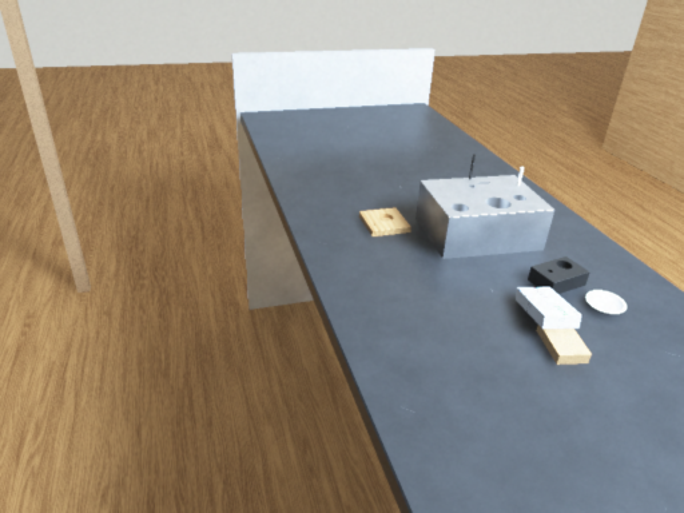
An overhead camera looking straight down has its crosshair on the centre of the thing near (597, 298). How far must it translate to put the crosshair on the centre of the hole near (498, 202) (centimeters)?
Around 21.7 centimetres

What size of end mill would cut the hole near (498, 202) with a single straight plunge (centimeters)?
Around 4.2 centimetres

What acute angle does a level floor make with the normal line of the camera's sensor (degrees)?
Around 32°

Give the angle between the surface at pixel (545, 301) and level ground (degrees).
Around 12°

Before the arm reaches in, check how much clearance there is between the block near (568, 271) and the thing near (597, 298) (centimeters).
Around 2.3 centimetres

